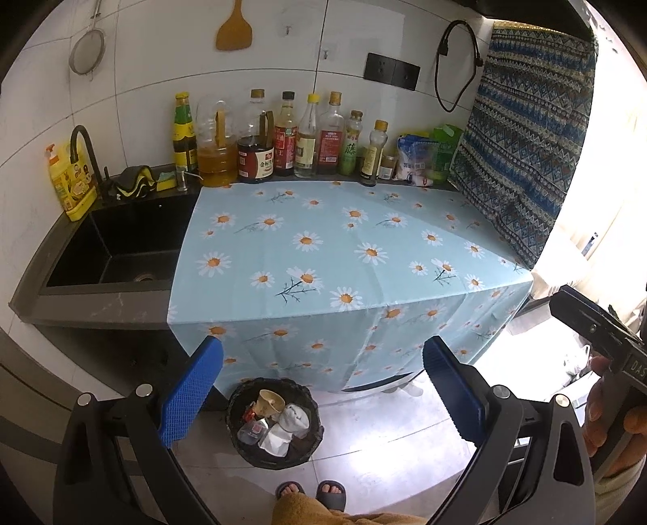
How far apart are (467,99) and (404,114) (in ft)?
0.89

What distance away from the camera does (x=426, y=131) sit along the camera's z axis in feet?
2.31

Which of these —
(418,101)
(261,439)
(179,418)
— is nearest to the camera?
(179,418)

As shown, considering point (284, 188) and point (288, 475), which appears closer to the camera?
point (284, 188)

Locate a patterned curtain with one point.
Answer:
(526, 133)

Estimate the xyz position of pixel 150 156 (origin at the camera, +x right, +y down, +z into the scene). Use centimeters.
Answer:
(-54.0, -35.3, 57.6)

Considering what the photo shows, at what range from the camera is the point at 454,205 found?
72.0 cm

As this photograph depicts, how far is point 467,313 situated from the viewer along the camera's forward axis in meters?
0.54

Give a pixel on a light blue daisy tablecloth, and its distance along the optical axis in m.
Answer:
[336, 250], 0.487 m

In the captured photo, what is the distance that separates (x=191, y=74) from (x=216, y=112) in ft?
0.58

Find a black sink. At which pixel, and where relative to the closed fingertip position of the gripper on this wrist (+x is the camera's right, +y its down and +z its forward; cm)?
(117, 246), offset (-67.6, -10.9, 47.6)

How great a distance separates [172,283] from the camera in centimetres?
38.1

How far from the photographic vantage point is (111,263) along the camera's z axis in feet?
1.96

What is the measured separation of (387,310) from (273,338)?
0.677 ft

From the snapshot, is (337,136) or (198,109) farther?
(337,136)

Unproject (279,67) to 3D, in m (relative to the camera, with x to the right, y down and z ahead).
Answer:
(-0.120, -0.536, 0.492)

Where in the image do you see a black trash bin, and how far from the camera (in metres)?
(243, 396), 0.574 metres

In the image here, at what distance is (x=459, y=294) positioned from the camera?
17.85 inches

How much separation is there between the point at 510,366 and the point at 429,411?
0.75 m

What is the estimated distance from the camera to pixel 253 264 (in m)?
0.43

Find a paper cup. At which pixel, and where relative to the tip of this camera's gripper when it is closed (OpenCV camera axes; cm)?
(270,402), offset (-14.9, 32.9, 47.3)

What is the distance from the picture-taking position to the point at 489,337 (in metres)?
0.67
